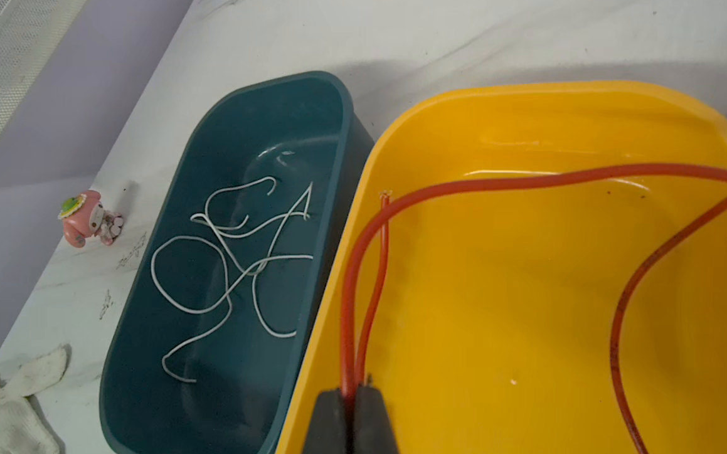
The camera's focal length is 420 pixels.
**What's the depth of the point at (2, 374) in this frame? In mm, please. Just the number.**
486

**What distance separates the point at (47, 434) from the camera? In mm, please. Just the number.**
400

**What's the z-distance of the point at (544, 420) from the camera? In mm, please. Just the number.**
214

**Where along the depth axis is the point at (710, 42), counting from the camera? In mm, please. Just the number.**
229

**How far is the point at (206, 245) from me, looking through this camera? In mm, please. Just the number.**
350

